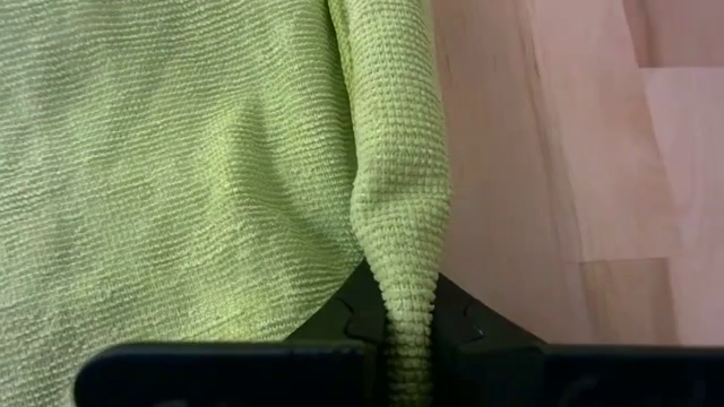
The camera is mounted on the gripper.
wrist camera: gripper needs up or down to point at the green towel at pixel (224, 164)? Reply in plain English.
The gripper, to aim squarely at the green towel, must move in the image up.
Robot, how far forward along the gripper's axis is the green towel from your fingertips? Reply in plain English.
Moving straight along its axis, the tool tip reaches the level of the green towel after 0.3 in.
My fingers vs the green towel: how far apart, left to right? Reply in plain English.
Seen from the wrist camera, the green towel is offset from the fingertips by 2.0 in left.
